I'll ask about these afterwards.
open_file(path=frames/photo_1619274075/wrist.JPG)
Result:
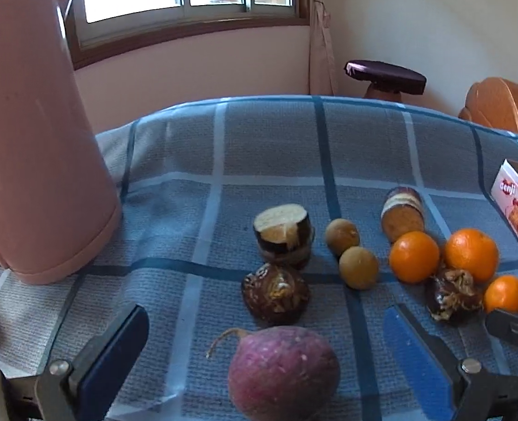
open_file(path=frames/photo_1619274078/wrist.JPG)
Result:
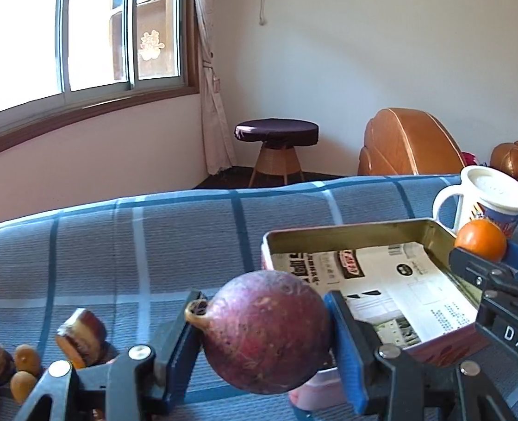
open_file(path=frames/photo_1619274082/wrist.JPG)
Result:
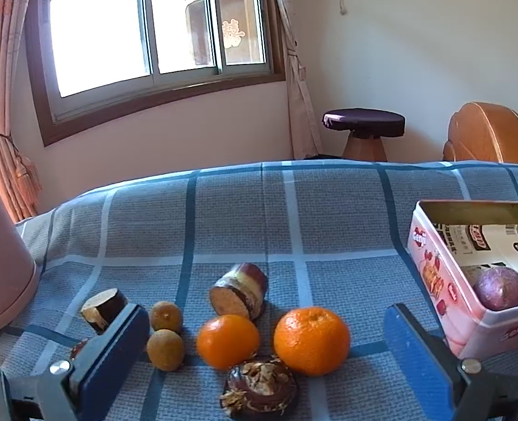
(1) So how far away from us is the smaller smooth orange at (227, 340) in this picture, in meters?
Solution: About 0.16 meters from the camera.
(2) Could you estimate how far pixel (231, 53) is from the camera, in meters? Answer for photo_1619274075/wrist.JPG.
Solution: Roughly 1.34 meters.
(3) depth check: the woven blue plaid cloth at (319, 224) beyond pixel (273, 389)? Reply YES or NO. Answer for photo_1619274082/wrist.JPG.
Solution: YES
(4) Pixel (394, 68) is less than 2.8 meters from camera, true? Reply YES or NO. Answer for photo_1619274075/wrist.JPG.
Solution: YES
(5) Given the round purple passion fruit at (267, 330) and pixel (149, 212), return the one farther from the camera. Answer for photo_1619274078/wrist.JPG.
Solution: Pixel (149, 212).
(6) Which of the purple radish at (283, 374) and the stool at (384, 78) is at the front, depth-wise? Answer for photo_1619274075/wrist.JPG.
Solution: The purple radish is nearer the lens.
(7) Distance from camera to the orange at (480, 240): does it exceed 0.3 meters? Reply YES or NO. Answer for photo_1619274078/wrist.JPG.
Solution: NO
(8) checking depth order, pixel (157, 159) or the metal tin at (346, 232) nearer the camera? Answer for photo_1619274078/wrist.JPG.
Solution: Looks like the metal tin at (346, 232).
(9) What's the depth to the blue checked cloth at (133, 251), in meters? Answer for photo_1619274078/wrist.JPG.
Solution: Depth: 0.26 meters.
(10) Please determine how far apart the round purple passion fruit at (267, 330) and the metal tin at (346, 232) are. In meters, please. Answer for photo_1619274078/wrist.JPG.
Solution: Straight line: 0.21 meters.
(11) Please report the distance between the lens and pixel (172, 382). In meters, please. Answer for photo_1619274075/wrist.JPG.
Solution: 0.13 meters.
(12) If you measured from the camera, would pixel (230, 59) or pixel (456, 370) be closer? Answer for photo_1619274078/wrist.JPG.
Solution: The nearer one is pixel (456, 370).
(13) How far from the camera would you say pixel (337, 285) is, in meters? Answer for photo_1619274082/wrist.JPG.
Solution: Depth: 0.23 meters.
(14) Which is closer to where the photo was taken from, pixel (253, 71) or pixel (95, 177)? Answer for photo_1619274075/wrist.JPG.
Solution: Going with pixel (95, 177).
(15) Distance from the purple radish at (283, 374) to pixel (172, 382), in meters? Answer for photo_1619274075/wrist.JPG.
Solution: 0.07 meters
